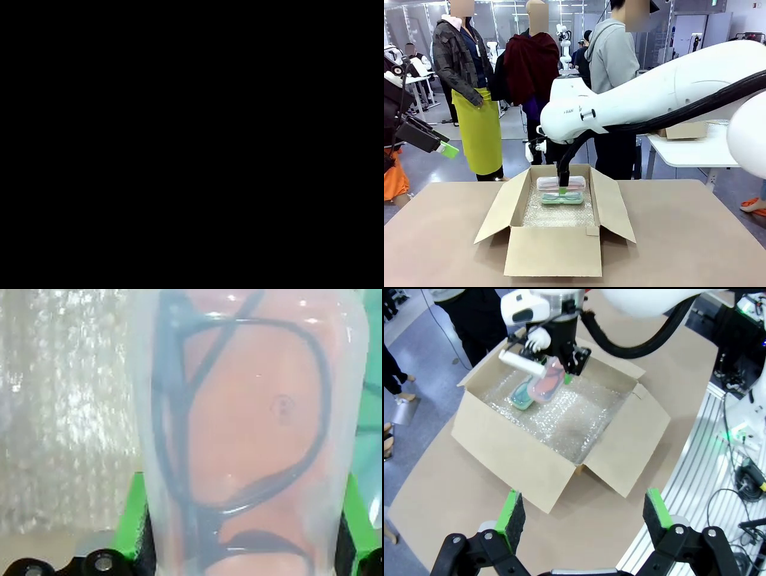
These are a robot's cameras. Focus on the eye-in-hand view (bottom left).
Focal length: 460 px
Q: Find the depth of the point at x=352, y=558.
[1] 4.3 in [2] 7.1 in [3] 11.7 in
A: 1
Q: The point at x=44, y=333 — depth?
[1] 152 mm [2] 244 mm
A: 2
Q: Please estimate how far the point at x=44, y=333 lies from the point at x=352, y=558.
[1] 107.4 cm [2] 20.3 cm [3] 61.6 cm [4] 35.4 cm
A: 2
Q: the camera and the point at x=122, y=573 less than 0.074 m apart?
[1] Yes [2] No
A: 2
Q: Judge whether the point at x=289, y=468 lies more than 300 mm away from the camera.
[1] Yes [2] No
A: 2
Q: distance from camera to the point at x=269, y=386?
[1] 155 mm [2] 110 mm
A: 2
